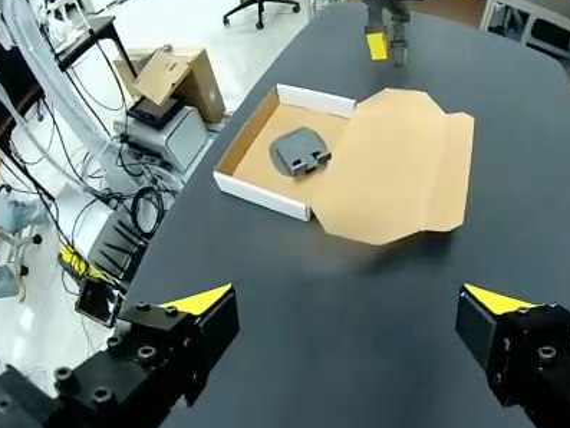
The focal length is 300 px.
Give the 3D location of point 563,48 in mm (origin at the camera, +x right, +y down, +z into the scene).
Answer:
(2146, -1316, 1342)

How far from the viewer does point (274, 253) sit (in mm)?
381

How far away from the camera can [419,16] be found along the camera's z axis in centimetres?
62.1

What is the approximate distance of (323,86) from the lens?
0.515 metres

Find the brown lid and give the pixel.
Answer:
(394, 167)

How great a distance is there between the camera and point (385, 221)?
318 millimetres

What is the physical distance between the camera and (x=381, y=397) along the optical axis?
0.280 metres

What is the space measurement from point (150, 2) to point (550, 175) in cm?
441.6

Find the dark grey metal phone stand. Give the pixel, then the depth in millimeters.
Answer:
[300, 147], 433 millimeters

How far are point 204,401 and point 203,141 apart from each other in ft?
4.035

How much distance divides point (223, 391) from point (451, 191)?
360mm

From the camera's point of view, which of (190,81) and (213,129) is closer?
(190,81)

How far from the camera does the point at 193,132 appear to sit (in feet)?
4.212

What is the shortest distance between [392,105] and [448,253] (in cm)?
23.2

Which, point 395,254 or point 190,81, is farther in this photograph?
point 190,81

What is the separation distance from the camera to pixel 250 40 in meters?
1.968

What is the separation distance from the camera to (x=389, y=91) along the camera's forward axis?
1.373 feet

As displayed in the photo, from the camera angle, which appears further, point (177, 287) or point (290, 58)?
point (290, 58)

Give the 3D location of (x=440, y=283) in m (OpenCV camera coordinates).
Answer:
(0.183, 0.089, 0.325)
